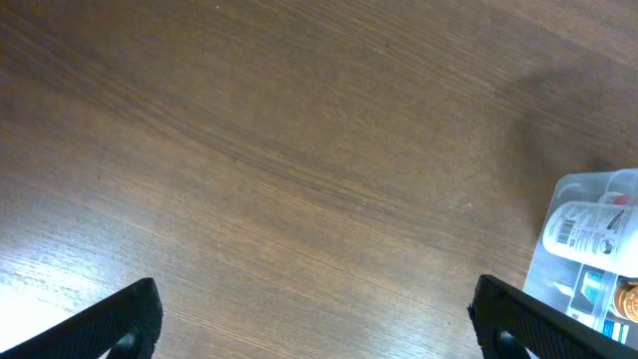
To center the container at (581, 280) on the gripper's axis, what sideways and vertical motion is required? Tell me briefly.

Go 29 centimeters to the right and 18 centimeters down.

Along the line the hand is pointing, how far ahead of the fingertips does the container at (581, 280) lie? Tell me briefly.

About 20 centimeters along the axis.

